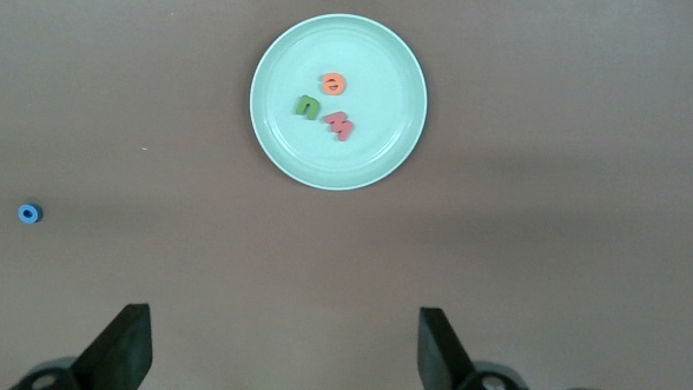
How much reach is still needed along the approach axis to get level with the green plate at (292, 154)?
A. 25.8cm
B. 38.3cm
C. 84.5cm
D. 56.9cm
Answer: B.
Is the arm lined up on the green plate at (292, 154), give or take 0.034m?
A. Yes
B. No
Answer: A.
